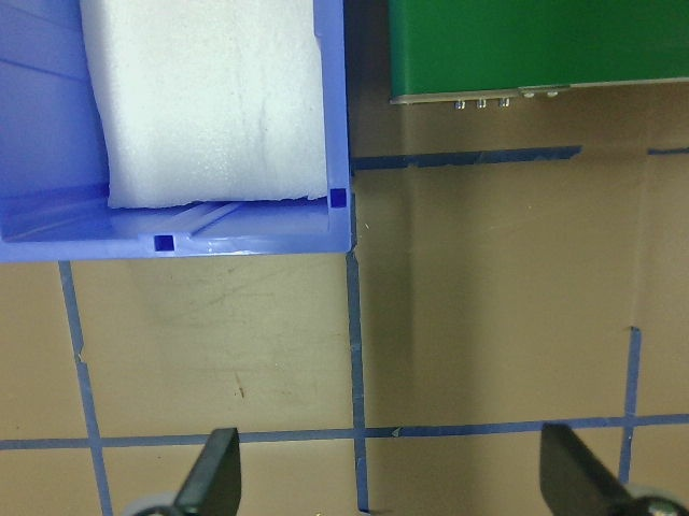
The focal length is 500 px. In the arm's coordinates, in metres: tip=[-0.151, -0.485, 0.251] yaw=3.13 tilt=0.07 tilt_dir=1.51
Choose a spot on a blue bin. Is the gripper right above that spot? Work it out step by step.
Blue bin: pixel (56, 215)
Going straight down, the gripper lands at: (365, 273)
Gap right in the image ≈ -0.199 m
Gap up in the image ≈ 0.062 m
Image right, in the arm's axes = (cos(yaw), sin(yaw)) = (cos(3.13), sin(3.13)) = (-1.000, 0.012)
Image up, in the arm's axes = (-sin(yaw), cos(yaw)) = (-0.012, -1.000)
Move = gap right · image right + gap up · image up = -0.199 · (-1.000, 0.012) + 0.062 · (-0.012, -1.000) = (0.198, -0.064) m
Goal = tip + move = (-0.151, -0.485) + (0.198, -0.064) = (0.047, -0.549) m
Distance to move = √(0.198² + (-0.064)²) = 0.208 m
Lined up (within 0.02 m)? 0.208 ≥ 0.02, so no
